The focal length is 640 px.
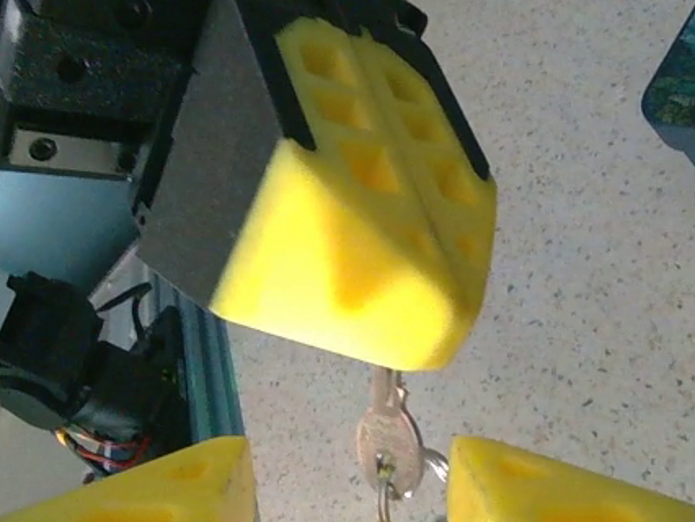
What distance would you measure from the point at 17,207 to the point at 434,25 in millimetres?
516

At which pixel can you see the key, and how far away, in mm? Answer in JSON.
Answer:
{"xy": [385, 442], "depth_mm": 114}

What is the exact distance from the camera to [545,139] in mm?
344

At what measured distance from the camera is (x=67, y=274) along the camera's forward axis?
2.583ft

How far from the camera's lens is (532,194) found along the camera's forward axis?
332 millimetres

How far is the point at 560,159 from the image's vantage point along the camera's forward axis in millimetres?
329

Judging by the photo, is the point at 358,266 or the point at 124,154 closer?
the point at 358,266

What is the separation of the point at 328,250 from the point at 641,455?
0.188 metres

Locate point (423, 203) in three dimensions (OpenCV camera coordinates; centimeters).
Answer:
(1.2, -1.0, 10.6)

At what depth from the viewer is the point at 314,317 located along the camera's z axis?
10.1 centimetres

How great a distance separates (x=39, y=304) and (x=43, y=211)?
340mm

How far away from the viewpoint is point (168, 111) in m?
0.132

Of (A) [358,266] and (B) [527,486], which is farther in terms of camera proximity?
(A) [358,266]

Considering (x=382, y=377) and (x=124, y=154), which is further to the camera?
(x=124, y=154)

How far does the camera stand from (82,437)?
1.554 ft

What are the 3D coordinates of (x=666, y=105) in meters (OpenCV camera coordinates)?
(0.101, -0.050, 0.201)

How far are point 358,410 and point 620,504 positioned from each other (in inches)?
11.27

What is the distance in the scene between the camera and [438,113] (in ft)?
0.413
